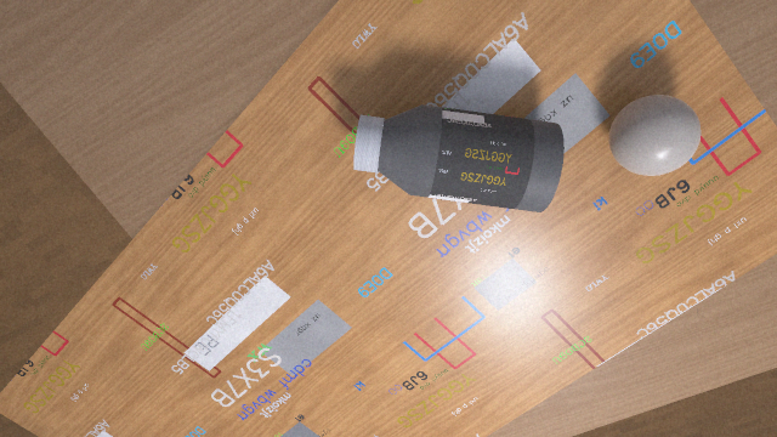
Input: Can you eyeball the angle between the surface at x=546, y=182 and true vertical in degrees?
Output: 88
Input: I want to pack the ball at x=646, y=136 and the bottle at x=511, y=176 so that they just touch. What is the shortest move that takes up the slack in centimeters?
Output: 3.1
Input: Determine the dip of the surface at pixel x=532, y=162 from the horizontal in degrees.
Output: 20
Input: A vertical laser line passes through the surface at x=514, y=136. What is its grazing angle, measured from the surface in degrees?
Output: 42
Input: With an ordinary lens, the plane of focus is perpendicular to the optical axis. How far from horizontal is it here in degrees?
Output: 23
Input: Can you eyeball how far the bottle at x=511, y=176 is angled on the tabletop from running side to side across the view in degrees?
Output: 7
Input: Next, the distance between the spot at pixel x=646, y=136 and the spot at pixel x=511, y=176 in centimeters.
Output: 7.0
